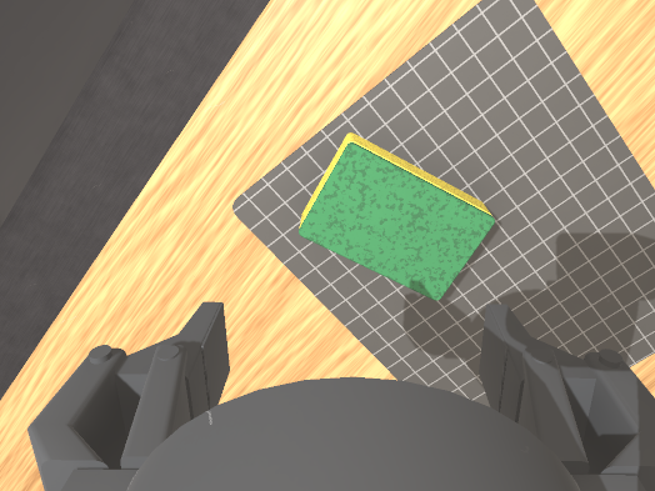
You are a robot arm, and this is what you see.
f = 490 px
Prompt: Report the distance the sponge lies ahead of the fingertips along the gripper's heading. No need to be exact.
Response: 7 inches

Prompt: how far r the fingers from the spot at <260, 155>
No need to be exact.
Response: 9 inches

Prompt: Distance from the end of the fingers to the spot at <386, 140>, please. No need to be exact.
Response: 9 inches

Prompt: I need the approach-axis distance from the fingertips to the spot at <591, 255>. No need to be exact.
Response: 9 inches

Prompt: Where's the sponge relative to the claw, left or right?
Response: Right

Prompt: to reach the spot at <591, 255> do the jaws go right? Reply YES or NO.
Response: YES

